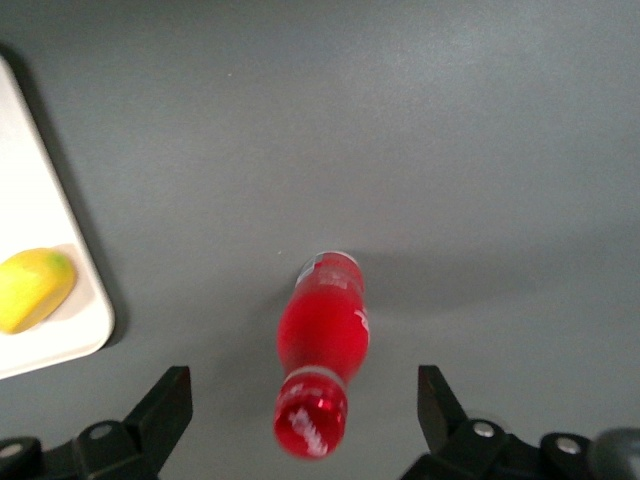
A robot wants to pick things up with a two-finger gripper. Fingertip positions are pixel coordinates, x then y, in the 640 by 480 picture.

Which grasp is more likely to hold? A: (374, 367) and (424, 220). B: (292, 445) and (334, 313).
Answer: B

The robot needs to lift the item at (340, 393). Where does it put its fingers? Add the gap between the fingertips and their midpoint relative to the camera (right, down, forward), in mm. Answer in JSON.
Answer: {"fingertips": [[255, 376], [370, 388]], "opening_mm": 49, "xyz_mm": [-5, 61, 164]}

